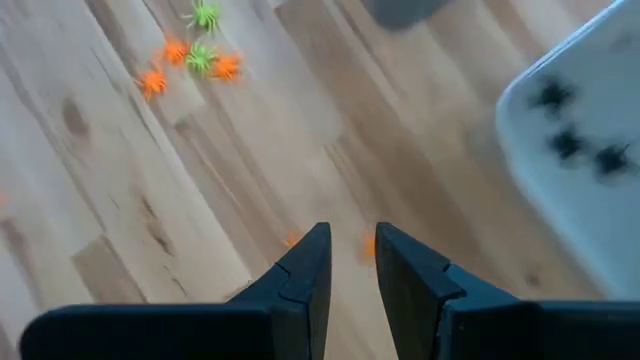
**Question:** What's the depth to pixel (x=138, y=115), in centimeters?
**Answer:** 27.7

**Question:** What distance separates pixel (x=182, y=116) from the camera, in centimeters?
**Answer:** 27.2

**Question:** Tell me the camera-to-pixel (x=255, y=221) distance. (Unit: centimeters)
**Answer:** 26.2

